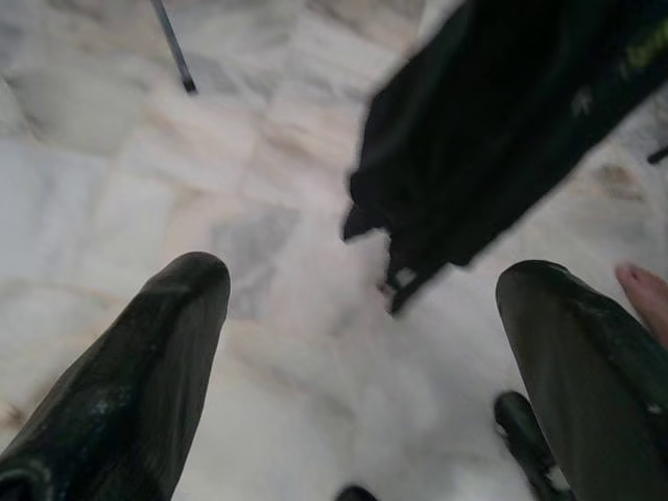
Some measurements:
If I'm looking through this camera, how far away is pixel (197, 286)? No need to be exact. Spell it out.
eight centimetres
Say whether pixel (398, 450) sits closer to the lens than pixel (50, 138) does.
yes
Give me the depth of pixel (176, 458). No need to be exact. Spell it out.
seven centimetres
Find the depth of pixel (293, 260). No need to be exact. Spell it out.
seventy-seven centimetres
